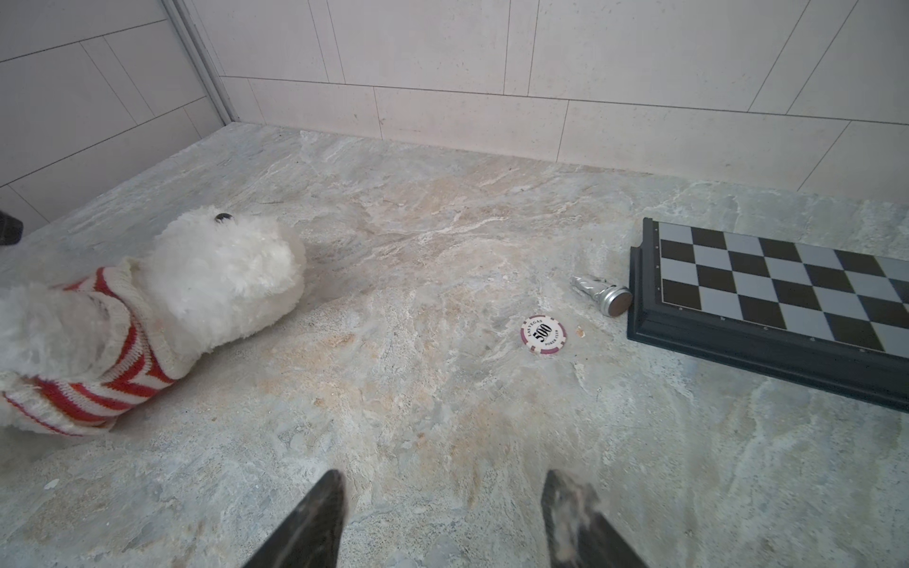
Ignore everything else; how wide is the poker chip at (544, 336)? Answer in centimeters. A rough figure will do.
4 cm
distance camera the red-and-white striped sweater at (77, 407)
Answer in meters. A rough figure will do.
0.22 m
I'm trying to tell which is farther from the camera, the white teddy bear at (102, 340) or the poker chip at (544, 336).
the poker chip
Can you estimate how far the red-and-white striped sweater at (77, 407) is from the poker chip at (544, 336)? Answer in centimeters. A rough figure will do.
36 cm
